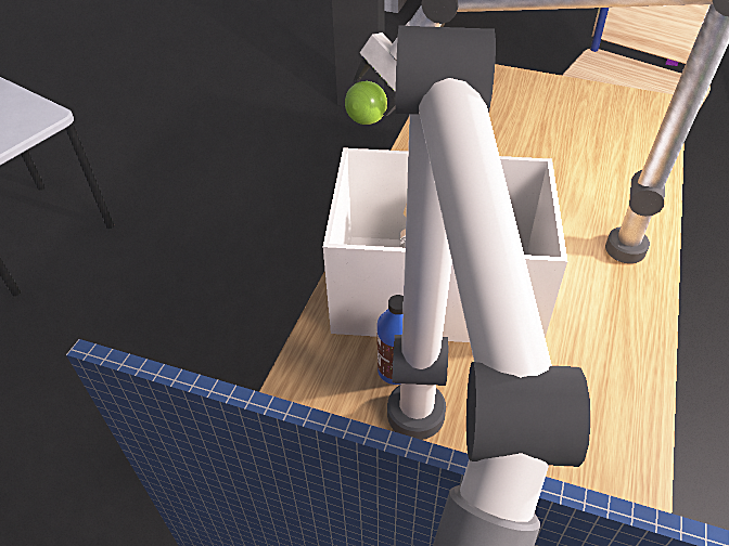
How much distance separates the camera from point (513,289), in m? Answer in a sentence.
The camera is 0.47 m from point (513,289).
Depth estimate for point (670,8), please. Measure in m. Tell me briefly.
2.05 m or so.
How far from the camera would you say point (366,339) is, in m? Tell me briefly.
About 1.18 m from the camera.
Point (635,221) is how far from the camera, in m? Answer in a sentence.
That's 1.24 m.
